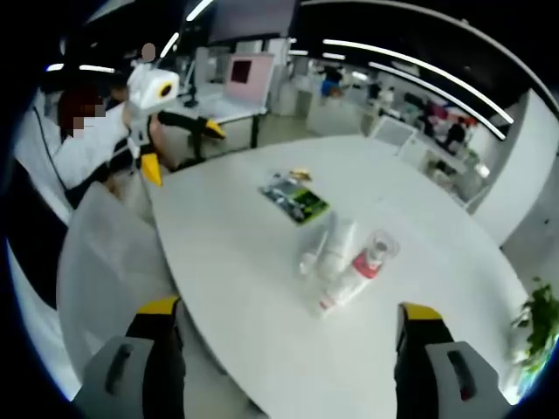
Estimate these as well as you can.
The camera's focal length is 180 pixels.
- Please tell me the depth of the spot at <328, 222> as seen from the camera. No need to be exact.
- Around 45 cm.
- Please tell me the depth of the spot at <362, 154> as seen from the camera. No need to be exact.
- Around 82 cm.
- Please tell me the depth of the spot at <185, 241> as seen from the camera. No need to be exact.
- Around 34 cm.
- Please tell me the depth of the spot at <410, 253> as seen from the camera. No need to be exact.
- Around 42 cm.
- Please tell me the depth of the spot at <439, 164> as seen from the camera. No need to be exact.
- Around 239 cm.
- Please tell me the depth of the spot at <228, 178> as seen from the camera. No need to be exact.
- Around 51 cm.
